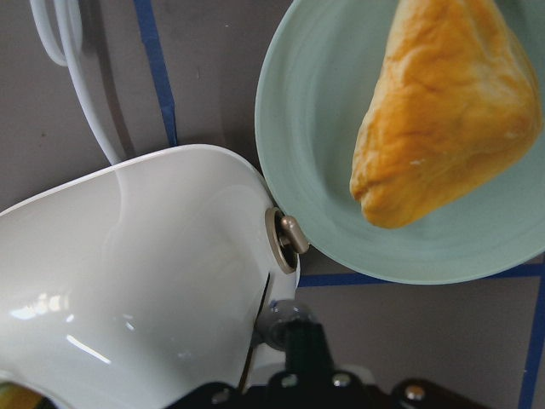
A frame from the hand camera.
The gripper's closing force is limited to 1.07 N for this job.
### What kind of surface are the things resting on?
They are on a grey surface marked with strips of blue tape.

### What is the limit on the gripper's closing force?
1.07 N

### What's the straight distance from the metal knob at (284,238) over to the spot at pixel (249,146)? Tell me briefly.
The distance is about 6.8 centimetres.

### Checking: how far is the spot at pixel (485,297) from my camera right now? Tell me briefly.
28.0 centimetres from the camera.

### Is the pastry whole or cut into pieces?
It looks whole

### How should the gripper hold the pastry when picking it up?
Gently, so the crust isn't crushed

